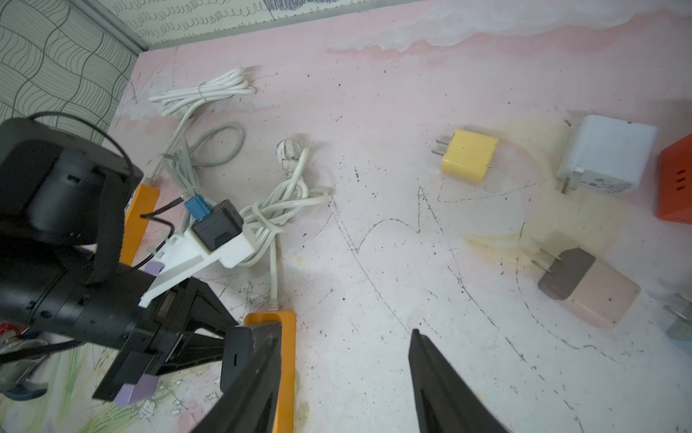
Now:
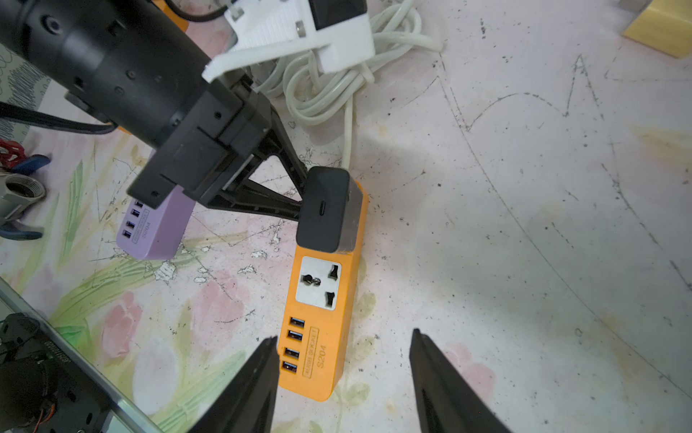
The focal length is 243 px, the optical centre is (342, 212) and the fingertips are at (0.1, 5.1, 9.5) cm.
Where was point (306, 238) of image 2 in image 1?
[225, 386]
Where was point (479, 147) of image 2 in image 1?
[366, 264]
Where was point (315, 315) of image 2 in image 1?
out of view
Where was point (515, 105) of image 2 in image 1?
[385, 228]
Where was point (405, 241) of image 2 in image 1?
[325, 351]
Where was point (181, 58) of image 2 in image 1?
[127, 296]
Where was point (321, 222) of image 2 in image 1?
[235, 371]
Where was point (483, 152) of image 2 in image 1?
[369, 268]
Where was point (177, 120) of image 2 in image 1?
[128, 332]
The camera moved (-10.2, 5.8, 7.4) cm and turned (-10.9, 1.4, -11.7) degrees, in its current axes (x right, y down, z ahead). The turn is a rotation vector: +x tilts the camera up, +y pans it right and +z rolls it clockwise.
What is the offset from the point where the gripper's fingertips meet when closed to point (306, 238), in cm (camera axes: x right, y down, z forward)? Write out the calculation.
In image 1: (225, 386)
Lens distortion: small
With the camera's turn undone = (225, 386) rotated by (10.9, -1.4, 11.7) degrees = (204, 301)
Shift in x = 204 − 306 = -102 px
Pixels from centre = 204 − 342 = -138 px
Depth = (focal length × move right − pixels from centre × move ahead) ÷ shift = (243 × (-10.2) − (-138) × 7.4) ÷ (-102) = (-2478.6 − (-1021.2)) ÷ (-102) = -1457.4 ÷ (-102) = 14.3 cm
Right of the camera = (x − centre x) × depth ÷ focal length = (306 − 342) × 14.3 ÷ 243 = -2.1 cm
Down from the camera = (y − centre y) × depth ÷ focal length = (238 − 212) × 14.3 ÷ 243 = 1.5 cm
Offset = (right, down, depth) − fingertips = (-2.1, 1.5, 14.3) − (0.1, 5.1, 9.5) = (-2.2, -3.6, 4.8) cm
Is that point where the fingertips would close? no
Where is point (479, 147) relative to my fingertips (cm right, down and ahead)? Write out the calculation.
In image 1: (366, 264)
Lens distortion: small
With the camera's turn undone = (366, 264) rotated by (10.9, -1.4, 11.7) degrees = (353, 220)
Shift in x = 353 − 479 = -126 px
Pixels from centre = 353 − 342 = 11 px
Depth = (focal length × move right − pixels from centre × move ahead) ÷ shift = (243 × (-10.2) − 11 × 7.4) ÷ (-126) = (-2478.6 − 81.4) ÷ (-126) = -2560 ÷ (-126) = 20.3 cm
Right of the camera ≈ 11.5 cm
Down from the camera ≈ -5.1 cm
Offset = (right, down, depth) − fingertips = (11.5, -5.1, 20.3) − (0.1, 5.1, 9.5) = (11.4, -10.2, 10.8) cm
Is that point where the fingertips would close? no
